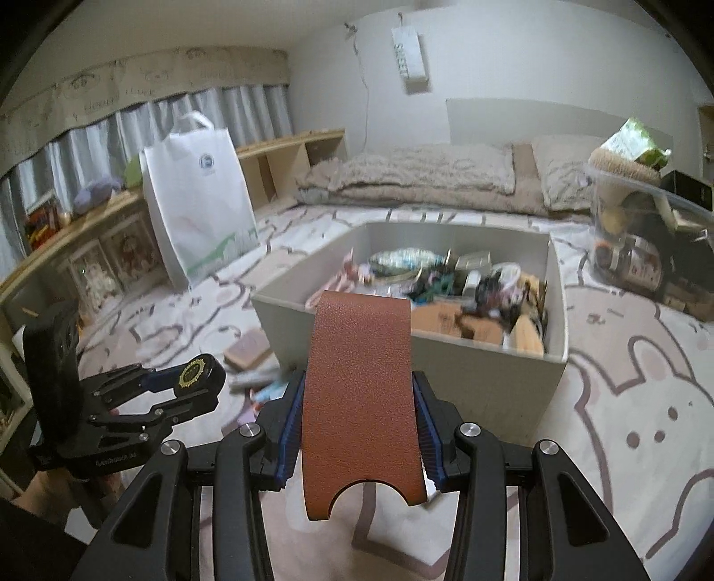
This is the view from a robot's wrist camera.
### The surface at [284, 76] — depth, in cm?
Estimated at 113.0 centimetres.

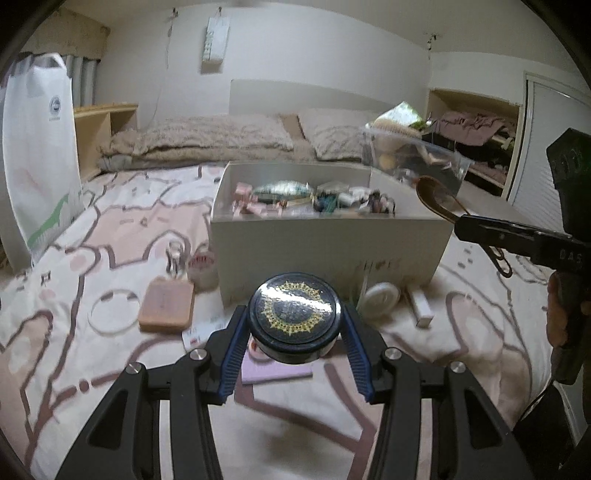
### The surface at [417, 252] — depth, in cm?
Estimated at 26.1 centimetres.

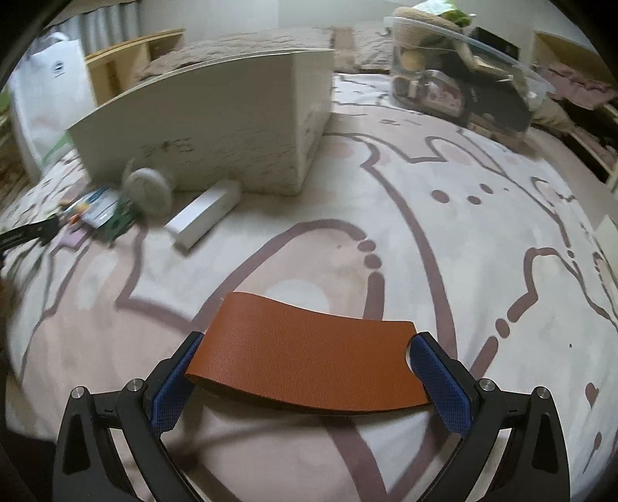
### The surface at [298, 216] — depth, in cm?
Estimated at 17.7 centimetres.

